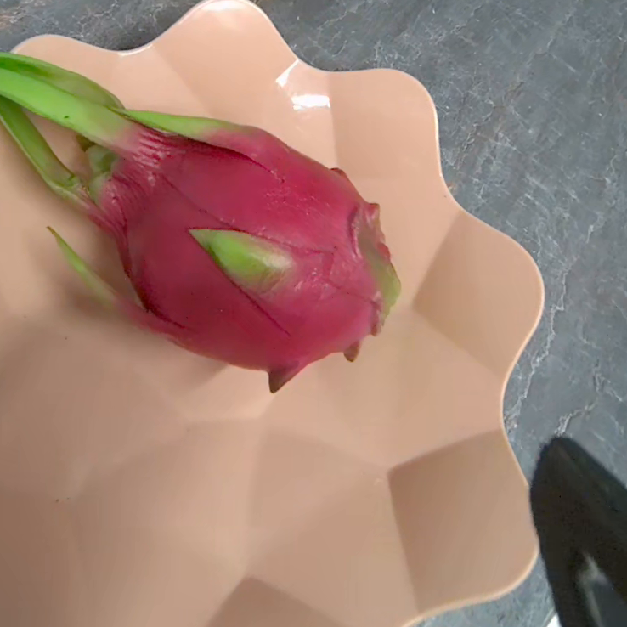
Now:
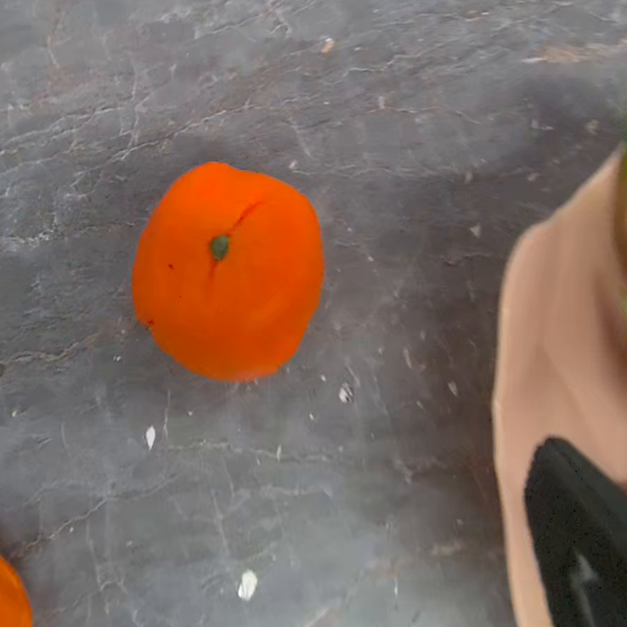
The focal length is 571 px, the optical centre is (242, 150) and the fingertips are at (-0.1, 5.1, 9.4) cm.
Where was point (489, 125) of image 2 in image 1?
out of view
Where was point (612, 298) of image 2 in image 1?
[40, 243]
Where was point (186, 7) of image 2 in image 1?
out of view
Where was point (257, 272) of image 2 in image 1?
out of view
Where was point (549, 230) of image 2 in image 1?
out of view
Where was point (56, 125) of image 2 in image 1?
out of view
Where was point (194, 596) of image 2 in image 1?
out of view
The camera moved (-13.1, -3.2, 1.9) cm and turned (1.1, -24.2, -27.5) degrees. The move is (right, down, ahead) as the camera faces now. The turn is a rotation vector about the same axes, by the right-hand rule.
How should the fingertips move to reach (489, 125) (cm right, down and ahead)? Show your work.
Same point in image 1: out of view, so can't triangulate
Depth by eye ≈ 29.0 cm
Right of the camera = (x - centre x) * depth / focal length = (489 - 242) * 29.0 / 571 = 12.5 cm
Down from the camera = (y - centre y) * depth / focal length = (125 - 150) * 29.0 / 571 = -1.3 cm
Offset = (right, down, depth) - fingertips = (12.5, -1.3, 29.0) - (-0.1, 5.1, 9.4) = (12.6, -6.4, 19.6) cm
Is that point where the fingertips would close? no
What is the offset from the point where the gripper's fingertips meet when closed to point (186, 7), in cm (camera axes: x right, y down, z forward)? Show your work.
Same point in image 1: out of view, so can't triangulate
Depth by eye ≈ 29.9 cm
Right of the camera ≈ -3.0 cm
Down from the camera ≈ -7.0 cm
Offset = (right, down, depth) - fingertips = (-3.0, -7.0, 29.9) - (-0.1, 5.1, 9.4) = (-2.9, -12.1, 20.5) cm
Is that point where the fingertips would close? no
